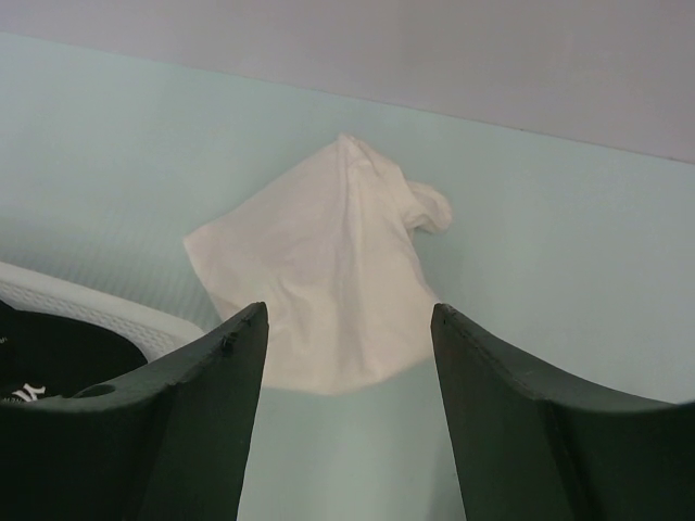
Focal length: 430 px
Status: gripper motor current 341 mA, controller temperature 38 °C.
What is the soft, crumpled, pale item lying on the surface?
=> A piece of fabric
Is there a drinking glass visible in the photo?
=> No
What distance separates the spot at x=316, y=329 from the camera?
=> About 367 mm
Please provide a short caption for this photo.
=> Robot gripper above a pale cloth
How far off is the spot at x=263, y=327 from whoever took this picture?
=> About 146 mm
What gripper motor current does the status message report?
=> 341 mA
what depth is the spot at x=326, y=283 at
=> About 382 mm
